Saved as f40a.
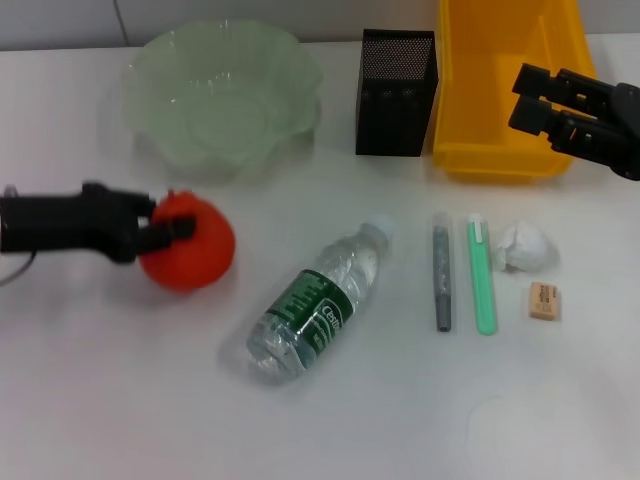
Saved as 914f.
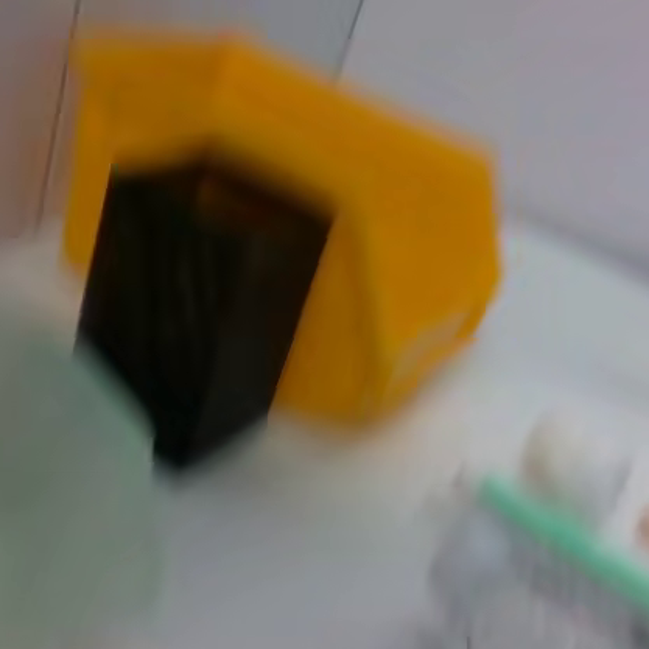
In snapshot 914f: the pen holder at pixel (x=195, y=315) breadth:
9.8 cm
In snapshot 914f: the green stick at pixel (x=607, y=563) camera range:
41.7 cm
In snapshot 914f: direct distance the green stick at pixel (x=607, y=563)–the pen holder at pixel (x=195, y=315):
21.3 cm
